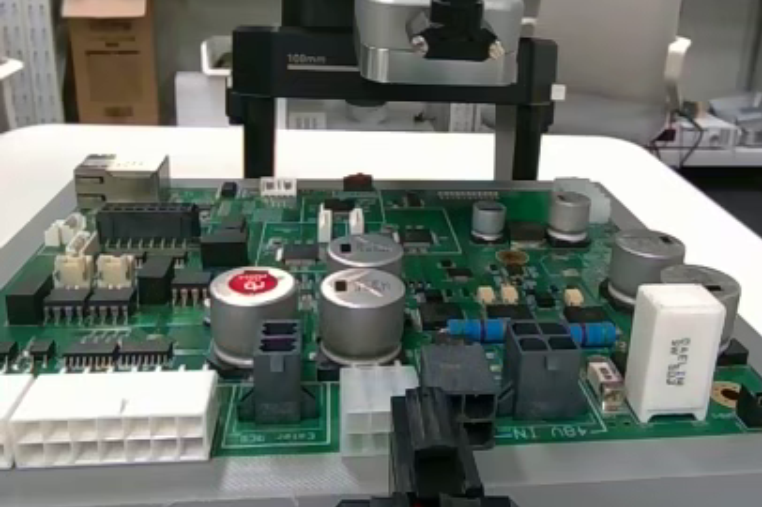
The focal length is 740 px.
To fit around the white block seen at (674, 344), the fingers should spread 1.7 centimetres.
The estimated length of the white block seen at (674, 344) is 2.6 centimetres.
